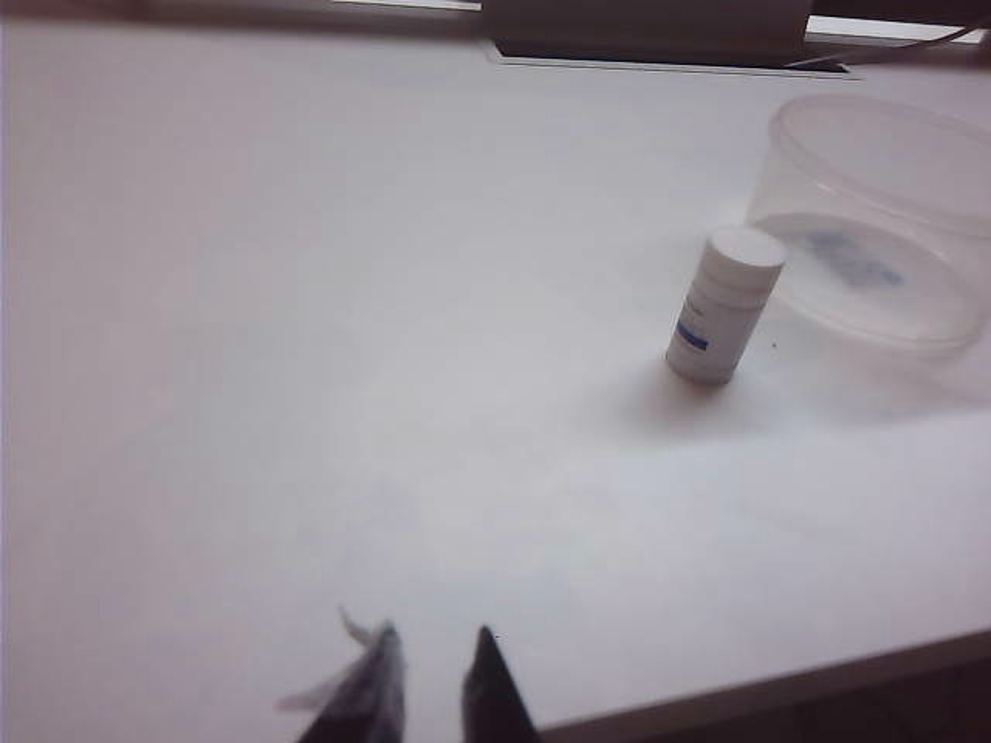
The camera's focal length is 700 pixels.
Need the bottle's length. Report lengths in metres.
0.070
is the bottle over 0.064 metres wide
no
